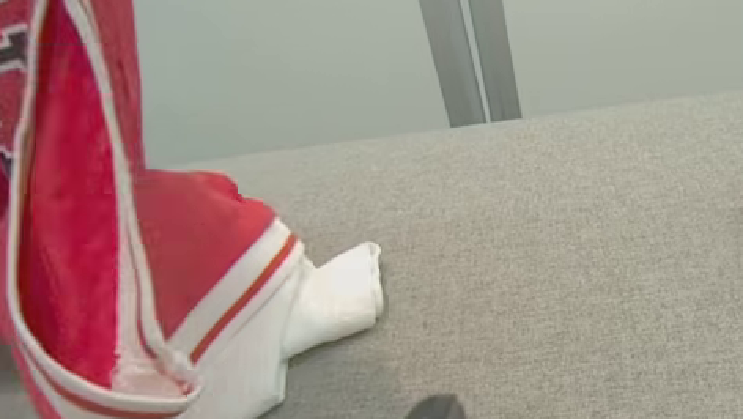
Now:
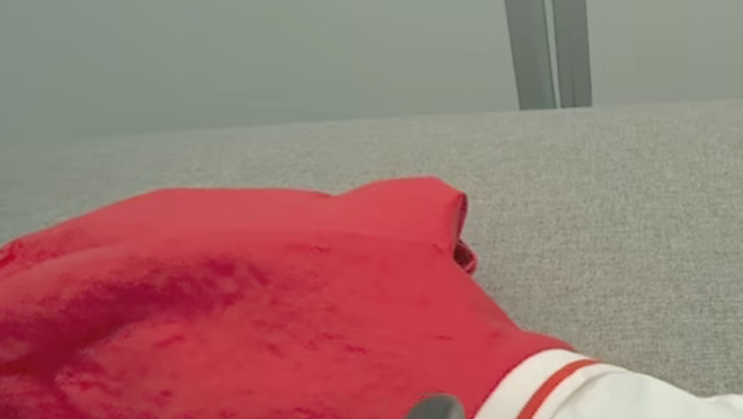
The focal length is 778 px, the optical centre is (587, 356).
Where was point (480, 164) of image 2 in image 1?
[400, 179]
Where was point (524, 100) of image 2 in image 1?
[456, 124]
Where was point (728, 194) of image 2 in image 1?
[635, 186]
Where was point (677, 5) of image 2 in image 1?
[595, 22]
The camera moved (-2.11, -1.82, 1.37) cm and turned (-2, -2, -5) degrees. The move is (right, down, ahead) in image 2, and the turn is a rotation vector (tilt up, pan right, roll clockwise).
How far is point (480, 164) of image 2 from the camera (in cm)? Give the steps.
In image 1: (400, 179)
Lens distortion: small
Corrected for the turn = (400, 179) rotated by (2, 2, 5) degrees = (444, 137)
Shift in x = 444 - 480 = -36 px
Pixels from centre = 444 - 587 = -143 px
Depth = (focal length * move right - pixels from centre * move ahead) / shift = (778 * (-2.11) - (-143) * 1.37) / (-36) = (-1641.58 - (-195.91)) / (-36) = -1445.67 / (-36) = 40.2 cm
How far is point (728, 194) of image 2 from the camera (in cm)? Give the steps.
In image 1: (635, 186)
Lens distortion: small
Corrected for the turn = (635, 186) rotated by (2, 2, 5) degrees = (679, 163)
Shift in x = 679 - 728 = -49 px
Pixels from centre = 679 - 587 = 92 px
Depth = (focal length * move right - pixels from centre * move ahead) / shift = (778 * (-2.11) - 92 * 1.37) / (-49) = (-1641.58 - 126.04) / (-49) = -1767.62 / (-49) = 36.1 cm
